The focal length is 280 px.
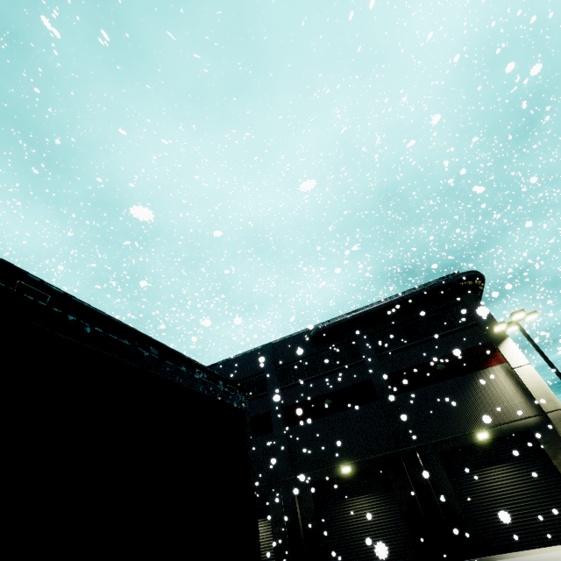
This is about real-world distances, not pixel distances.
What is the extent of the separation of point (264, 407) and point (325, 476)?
6437mm

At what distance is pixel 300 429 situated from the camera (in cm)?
2011

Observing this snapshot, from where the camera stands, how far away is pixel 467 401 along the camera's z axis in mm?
16953

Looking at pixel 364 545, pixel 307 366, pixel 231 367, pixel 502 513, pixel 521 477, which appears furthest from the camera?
pixel 231 367

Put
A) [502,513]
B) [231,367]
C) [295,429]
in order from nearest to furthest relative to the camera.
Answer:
[502,513] < [295,429] < [231,367]

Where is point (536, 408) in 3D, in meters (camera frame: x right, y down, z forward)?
(14.17, 7.07, 15.55)

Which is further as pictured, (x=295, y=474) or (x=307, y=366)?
(x=307, y=366)

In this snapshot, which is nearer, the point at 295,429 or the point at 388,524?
the point at 388,524

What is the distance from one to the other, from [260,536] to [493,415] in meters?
16.1

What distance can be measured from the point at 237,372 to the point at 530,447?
1989 centimetres

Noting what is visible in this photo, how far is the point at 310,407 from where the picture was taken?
2064 centimetres

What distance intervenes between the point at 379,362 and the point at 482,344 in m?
6.60

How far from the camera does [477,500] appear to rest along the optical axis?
14.8 m

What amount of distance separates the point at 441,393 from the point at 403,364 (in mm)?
2742

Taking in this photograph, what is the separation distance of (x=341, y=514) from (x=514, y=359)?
45.8 ft

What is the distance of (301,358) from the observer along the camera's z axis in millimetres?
23078

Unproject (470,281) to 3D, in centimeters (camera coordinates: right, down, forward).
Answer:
(1339, 9, 1980)

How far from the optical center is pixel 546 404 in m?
15.3

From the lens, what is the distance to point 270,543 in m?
17.5

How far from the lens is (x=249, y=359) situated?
25.1m

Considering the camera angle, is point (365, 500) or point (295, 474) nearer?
point (365, 500)

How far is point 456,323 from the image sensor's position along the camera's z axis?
19.7m

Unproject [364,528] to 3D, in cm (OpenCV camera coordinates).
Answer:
(479, 1417, 1605)
